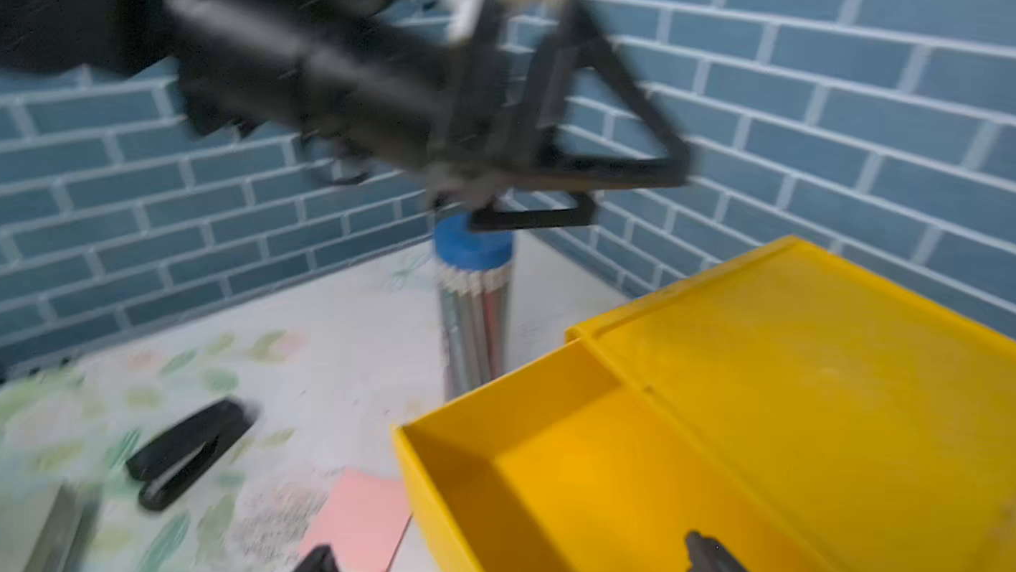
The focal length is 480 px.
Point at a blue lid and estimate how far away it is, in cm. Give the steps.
Pixel: (473, 252)
Endpoints: (435, 229), (510, 260)
Size in pixels = sqrt((510 - 435)^2 + (260 - 229)^2) = 81 px
Actual size ≈ 6.4 cm
Distance from the camera = focal length * actual size / size in pixels = 480 * 6.4 / 81 = 37.9 cm
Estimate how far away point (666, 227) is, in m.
0.64
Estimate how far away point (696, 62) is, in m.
0.54
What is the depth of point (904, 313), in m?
0.29
